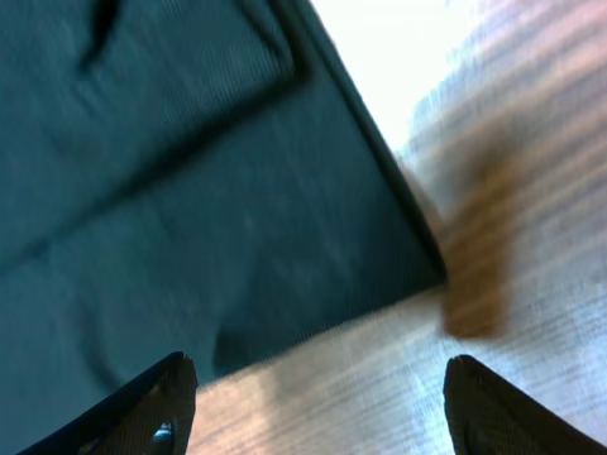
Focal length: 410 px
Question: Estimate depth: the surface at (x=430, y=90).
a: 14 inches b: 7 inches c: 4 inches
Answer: c: 4 inches

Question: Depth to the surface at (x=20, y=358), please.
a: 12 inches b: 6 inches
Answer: b: 6 inches

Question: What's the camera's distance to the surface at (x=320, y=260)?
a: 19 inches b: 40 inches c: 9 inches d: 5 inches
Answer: d: 5 inches

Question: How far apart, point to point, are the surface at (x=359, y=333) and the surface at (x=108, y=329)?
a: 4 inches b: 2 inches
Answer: a: 4 inches

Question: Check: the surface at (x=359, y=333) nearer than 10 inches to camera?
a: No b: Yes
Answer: b: Yes

